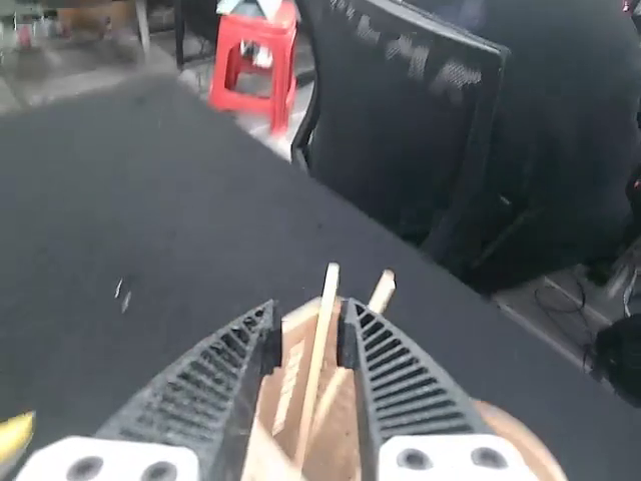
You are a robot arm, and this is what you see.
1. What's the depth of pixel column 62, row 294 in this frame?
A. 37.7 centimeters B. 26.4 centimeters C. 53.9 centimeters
A.
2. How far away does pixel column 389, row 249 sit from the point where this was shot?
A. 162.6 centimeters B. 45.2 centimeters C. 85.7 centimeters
B.
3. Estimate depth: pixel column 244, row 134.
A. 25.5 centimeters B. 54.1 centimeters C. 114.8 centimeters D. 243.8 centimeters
B.
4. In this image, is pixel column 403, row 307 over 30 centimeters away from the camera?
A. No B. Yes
B.
